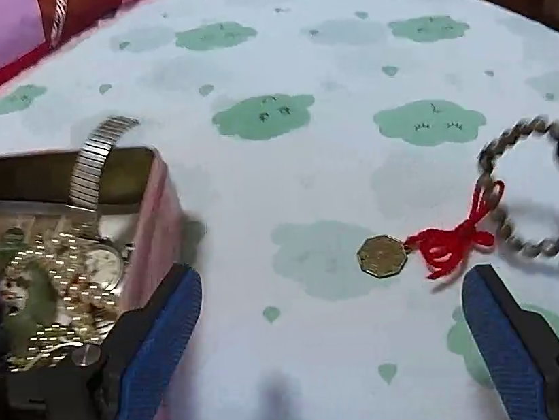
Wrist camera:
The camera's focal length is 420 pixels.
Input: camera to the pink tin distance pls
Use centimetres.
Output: About 16.3 cm.
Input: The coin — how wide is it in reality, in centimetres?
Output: About 2.3 cm.
